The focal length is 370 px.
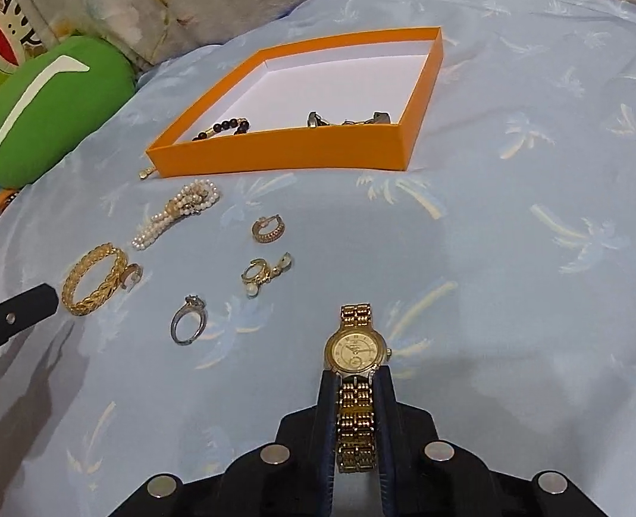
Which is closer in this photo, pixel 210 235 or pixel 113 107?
pixel 210 235

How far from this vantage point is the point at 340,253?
17.4cm

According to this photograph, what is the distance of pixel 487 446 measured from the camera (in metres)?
0.097

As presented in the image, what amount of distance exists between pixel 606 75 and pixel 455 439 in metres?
0.324

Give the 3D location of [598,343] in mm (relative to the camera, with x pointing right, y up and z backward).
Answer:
(103, -30, -105)

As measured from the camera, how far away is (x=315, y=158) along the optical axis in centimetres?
22.2

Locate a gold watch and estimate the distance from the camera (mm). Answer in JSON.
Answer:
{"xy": [358, 353], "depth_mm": 129}

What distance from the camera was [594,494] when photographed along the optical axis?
7.1cm

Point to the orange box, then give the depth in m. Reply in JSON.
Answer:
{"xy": [294, 150], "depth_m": 0.222}

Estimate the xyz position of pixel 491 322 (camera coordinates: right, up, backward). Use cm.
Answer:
(6.6, -2.4, -12.8)

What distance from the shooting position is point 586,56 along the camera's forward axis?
9.49 inches

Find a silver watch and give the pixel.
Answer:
[381, 119]

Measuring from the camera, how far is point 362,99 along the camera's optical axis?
28.3cm

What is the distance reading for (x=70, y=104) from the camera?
50.4 centimetres

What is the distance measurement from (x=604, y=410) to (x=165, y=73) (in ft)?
2.060

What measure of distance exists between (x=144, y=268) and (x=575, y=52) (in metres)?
0.407

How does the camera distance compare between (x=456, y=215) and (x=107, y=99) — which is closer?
(x=456, y=215)

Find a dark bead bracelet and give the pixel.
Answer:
(222, 128)

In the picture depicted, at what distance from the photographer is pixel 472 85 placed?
0.256 metres

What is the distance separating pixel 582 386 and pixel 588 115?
0.672 ft

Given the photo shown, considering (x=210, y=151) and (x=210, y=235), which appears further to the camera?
(x=210, y=151)
